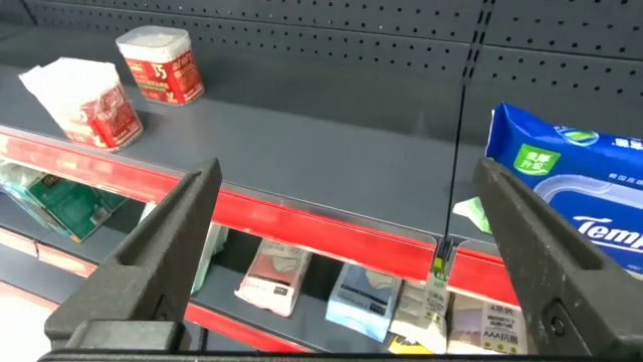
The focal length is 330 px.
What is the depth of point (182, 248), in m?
0.095
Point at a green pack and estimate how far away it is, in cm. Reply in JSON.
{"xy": [63, 202], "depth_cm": 73.1}
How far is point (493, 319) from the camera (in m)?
0.573
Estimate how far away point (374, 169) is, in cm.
34.5
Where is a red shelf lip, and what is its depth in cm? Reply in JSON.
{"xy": [478, 277], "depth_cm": 26.9}
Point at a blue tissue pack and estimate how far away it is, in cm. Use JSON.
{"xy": [365, 293], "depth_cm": 64.0}
